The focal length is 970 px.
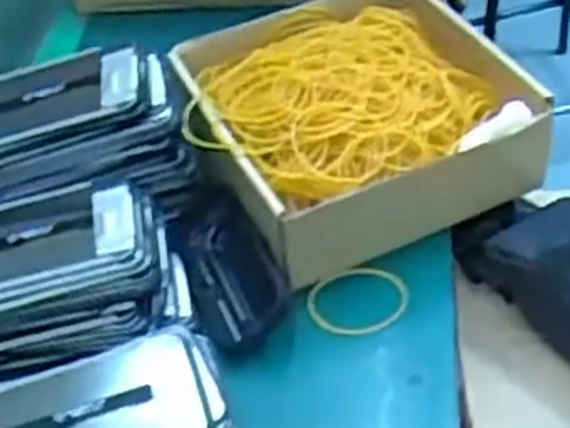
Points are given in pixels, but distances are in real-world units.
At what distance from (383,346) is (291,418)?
74 millimetres

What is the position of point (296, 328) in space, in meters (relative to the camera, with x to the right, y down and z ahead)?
(0.007, 0.067, 0.569)

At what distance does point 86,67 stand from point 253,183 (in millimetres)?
134

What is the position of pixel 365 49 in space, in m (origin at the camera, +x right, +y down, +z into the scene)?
(0.053, -0.109, 0.648)

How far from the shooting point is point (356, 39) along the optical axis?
656 millimetres

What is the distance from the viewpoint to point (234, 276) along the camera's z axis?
61.4 centimetres

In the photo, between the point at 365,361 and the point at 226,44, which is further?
the point at 226,44

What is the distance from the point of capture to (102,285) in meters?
0.554

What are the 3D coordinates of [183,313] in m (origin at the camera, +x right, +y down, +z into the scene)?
(-0.062, 0.061, 0.593)

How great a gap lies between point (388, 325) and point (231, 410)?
4.59 inches

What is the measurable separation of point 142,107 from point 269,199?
0.327 feet

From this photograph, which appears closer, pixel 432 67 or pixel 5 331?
pixel 5 331

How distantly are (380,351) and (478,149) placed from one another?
0.135 meters

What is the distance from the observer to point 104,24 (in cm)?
87.4

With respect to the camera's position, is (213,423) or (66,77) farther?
(66,77)

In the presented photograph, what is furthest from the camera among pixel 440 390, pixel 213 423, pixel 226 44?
pixel 226 44

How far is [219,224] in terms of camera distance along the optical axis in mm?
623

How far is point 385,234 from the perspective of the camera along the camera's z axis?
1.988 ft

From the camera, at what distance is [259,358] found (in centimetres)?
54.9

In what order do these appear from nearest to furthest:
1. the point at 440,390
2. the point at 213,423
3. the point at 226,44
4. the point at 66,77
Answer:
the point at 213,423 → the point at 440,390 → the point at 66,77 → the point at 226,44

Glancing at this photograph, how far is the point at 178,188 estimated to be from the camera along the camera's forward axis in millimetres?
616

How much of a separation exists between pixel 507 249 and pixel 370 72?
5.55 inches

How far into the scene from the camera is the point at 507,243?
0.604 m
